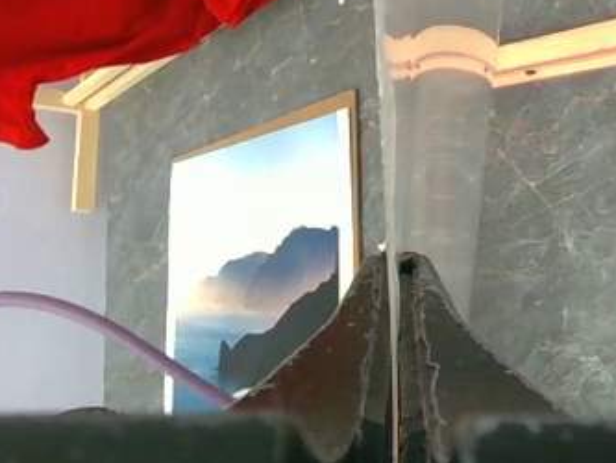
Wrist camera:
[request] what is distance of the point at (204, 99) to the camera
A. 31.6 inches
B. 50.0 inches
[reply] A
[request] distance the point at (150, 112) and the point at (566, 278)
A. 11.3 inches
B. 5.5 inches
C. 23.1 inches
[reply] C
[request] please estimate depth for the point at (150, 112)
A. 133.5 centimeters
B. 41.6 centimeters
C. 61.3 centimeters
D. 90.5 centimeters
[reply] D
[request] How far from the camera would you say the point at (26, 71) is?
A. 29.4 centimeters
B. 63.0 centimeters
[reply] B
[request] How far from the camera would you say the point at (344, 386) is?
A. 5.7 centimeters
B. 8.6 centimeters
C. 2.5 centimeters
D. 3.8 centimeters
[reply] B
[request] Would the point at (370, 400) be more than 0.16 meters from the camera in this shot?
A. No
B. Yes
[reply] A
